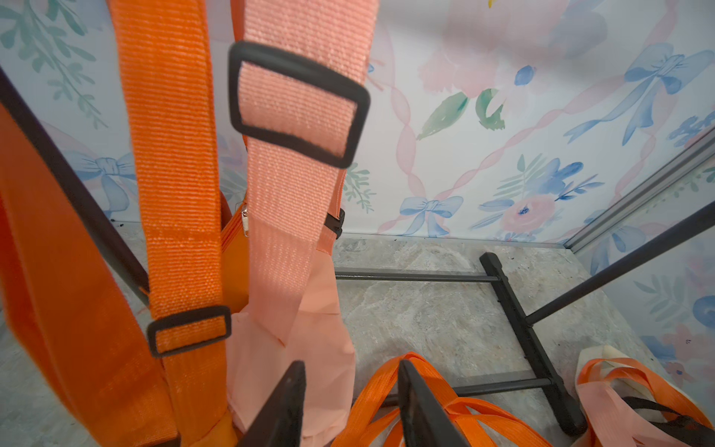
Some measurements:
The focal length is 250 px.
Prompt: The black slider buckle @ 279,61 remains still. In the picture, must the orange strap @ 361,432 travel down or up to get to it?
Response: Up.

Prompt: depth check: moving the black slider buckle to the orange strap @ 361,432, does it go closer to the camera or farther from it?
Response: Farther.

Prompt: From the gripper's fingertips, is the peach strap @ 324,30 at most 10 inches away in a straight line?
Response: Yes.

